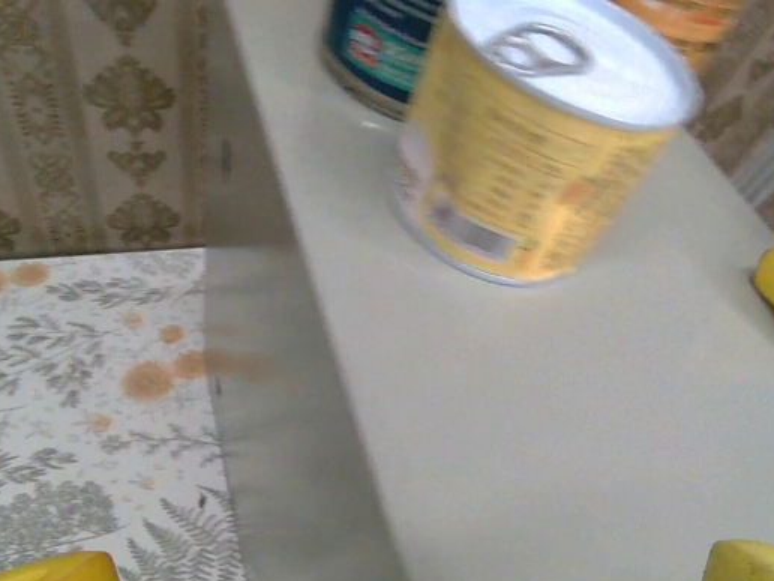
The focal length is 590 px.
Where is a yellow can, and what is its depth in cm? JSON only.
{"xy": [546, 105], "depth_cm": 14.3}
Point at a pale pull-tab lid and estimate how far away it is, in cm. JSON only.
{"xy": [519, 51], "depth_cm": 15.1}
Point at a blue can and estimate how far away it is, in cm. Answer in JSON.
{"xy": [375, 38], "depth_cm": 20.4}
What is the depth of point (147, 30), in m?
0.441
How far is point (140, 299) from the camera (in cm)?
55.9
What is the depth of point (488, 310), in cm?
18.2
